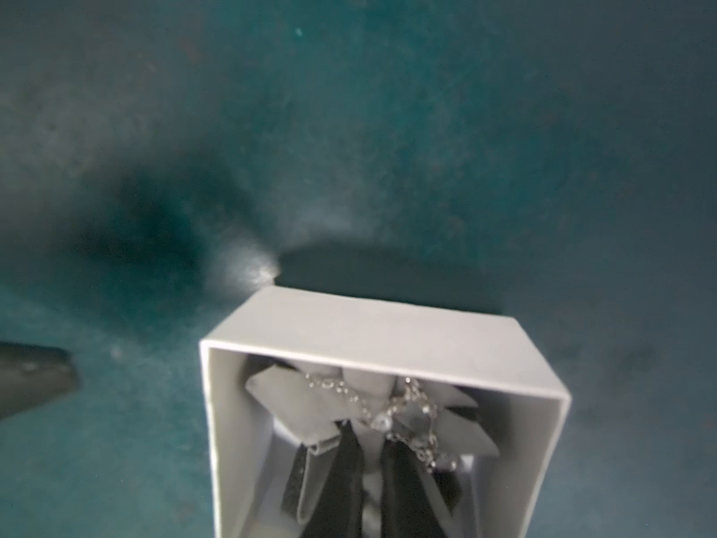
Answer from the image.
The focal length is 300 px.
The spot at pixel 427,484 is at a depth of 0.071m.
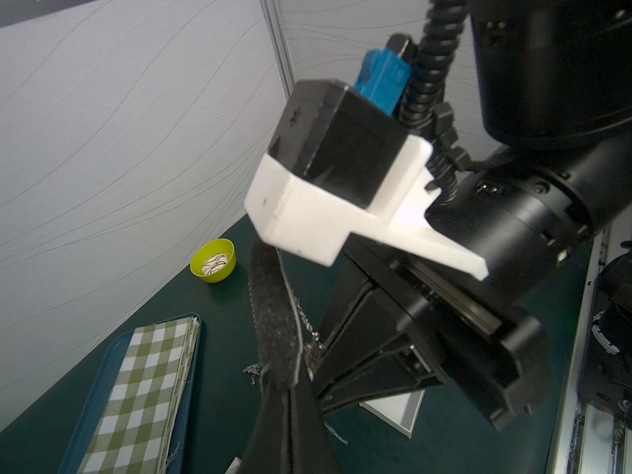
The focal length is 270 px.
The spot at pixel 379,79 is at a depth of 0.079m.
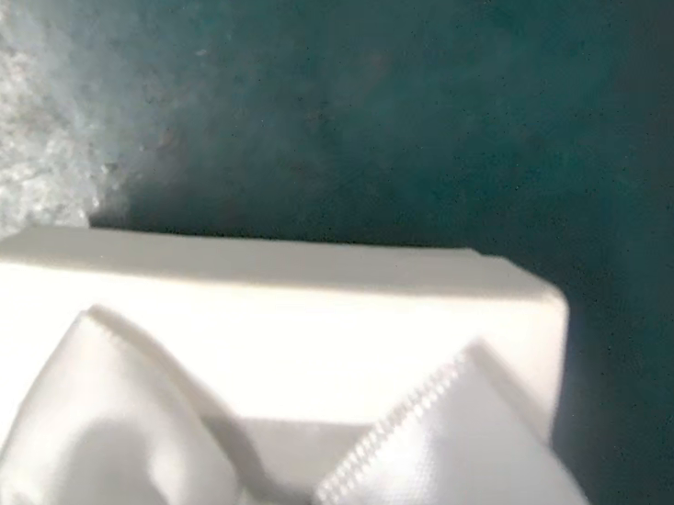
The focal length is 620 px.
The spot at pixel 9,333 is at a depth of 0.071m.
